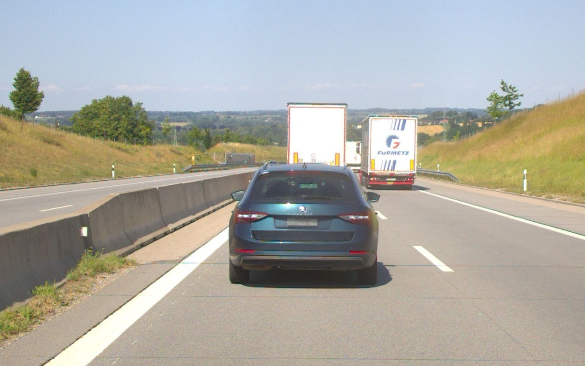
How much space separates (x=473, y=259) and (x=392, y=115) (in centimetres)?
5281

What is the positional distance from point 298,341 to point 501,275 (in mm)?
7536

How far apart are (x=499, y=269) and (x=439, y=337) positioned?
25.4ft

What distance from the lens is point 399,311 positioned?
47.4ft

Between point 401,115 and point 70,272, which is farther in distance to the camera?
point 401,115

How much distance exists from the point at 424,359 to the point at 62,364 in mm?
2747

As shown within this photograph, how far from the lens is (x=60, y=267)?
16899 millimetres

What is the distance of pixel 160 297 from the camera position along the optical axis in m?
15.6

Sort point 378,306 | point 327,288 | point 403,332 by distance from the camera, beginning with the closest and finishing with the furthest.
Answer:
1. point 403,332
2. point 378,306
3. point 327,288

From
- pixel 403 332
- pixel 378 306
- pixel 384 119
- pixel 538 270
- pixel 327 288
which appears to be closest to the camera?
pixel 403 332

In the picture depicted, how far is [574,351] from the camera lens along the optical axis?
37.9 ft

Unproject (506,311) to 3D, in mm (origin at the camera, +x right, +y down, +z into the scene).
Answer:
(2198, 1307, 14658)

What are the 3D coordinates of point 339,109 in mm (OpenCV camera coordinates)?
(1999, -3106, 61208)

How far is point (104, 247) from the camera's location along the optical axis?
20643mm

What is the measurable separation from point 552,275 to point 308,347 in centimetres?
803

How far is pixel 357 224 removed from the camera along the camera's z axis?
49.8ft

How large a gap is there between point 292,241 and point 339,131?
46.2 m

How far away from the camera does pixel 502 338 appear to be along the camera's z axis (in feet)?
40.4

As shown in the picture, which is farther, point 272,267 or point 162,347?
point 272,267

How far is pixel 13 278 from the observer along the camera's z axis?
14123 millimetres

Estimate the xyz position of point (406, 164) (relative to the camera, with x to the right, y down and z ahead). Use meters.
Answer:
(5.95, -0.97, 74.61)

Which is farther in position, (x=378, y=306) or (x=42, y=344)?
(x=378, y=306)

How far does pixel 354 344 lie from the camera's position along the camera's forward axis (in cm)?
1178
